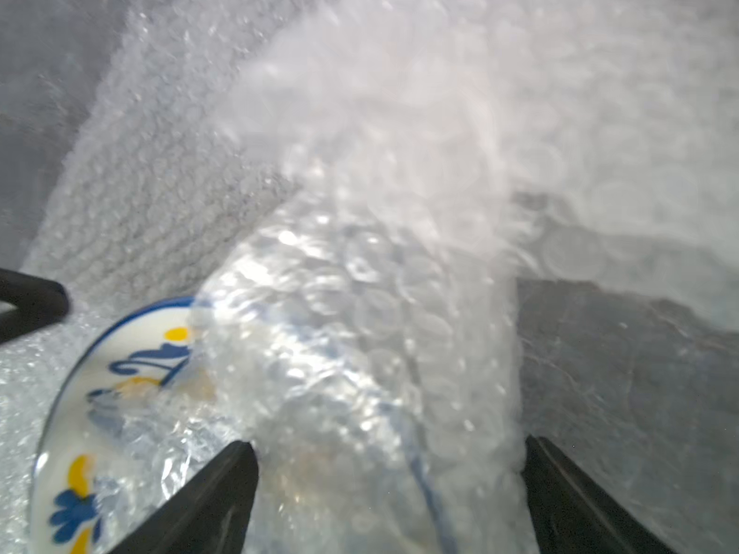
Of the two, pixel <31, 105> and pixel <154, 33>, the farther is pixel <31, 105>.
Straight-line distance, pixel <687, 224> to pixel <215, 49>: eight inches.
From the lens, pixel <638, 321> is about four inches away.
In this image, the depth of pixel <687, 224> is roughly three inches.
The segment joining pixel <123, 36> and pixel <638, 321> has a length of ten inches.
